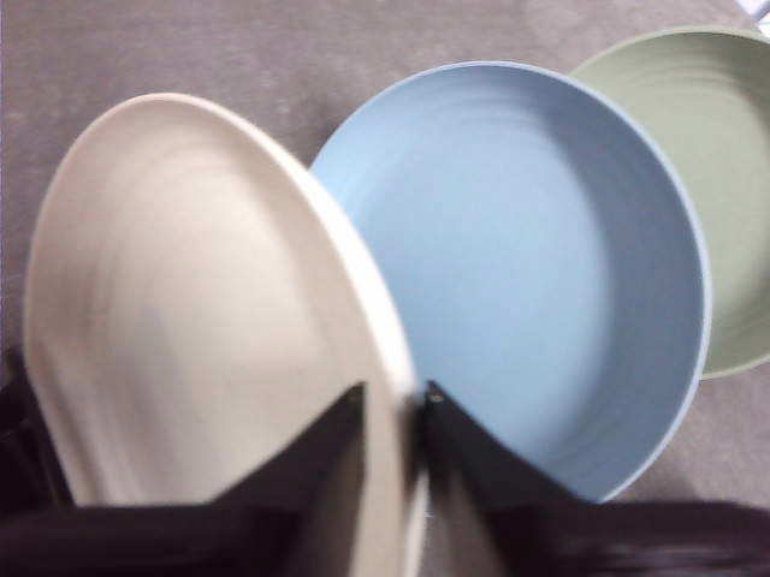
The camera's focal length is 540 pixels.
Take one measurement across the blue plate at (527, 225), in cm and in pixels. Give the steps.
True size ≈ 17.6 cm
Edges: (440, 68), (646, 465)
Size in the image = sqrt((646 - 440)^2 + (465 - 68)^2) = 447 px
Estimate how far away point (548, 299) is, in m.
0.24
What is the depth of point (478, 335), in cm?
25.8
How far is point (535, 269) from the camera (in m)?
0.24
